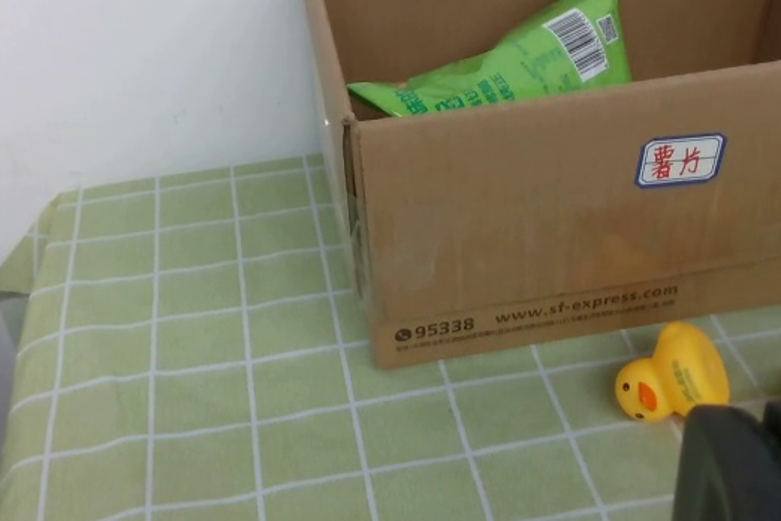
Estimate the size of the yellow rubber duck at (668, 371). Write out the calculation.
Actual size ~ 5.0 cm
Edges: (616, 386), (720, 357)
Size in the image = sqrt((720 - 616)**2 + (386 - 357)**2) = 108 px
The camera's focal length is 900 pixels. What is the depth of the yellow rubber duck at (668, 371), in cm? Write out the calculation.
Distance from the camera = focal length * actual size / size in the image = 900 * 5.0 / 108 = 41.7 cm
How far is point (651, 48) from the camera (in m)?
0.589
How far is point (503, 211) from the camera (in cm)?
40.3
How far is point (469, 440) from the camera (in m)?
0.435
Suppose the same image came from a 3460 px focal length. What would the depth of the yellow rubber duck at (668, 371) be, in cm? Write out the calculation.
Distance from the camera = focal length * actual size / size in the image = 3460 * 5.0 / 108 = 160.2 cm
